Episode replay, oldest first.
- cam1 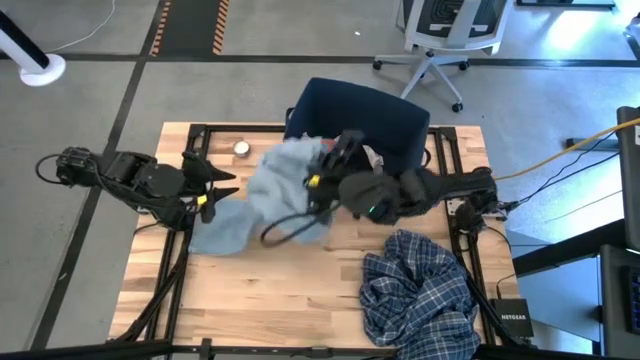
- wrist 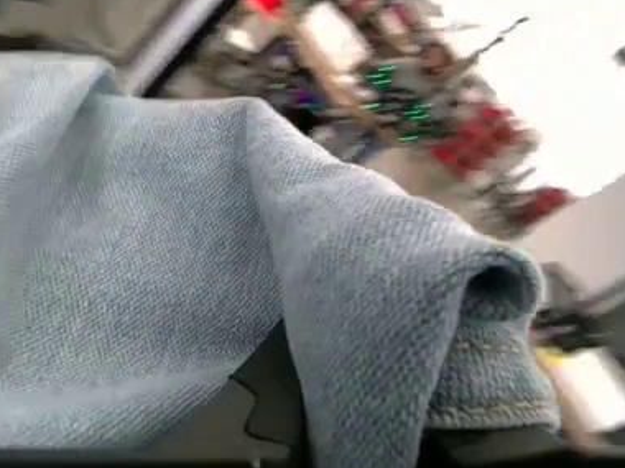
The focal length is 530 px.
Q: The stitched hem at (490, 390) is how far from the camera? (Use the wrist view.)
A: roughly 0.073 m
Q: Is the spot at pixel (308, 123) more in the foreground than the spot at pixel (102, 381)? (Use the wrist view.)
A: no
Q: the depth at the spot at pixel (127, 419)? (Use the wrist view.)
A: roughly 0.096 m
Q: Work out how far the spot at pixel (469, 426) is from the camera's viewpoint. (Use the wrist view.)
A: roughly 0.064 m
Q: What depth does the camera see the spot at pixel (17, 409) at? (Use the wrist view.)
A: roughly 0.097 m
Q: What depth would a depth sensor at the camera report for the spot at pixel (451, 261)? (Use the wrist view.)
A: roughly 0.070 m
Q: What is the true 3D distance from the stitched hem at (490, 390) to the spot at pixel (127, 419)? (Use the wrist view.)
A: roughly 0.064 m
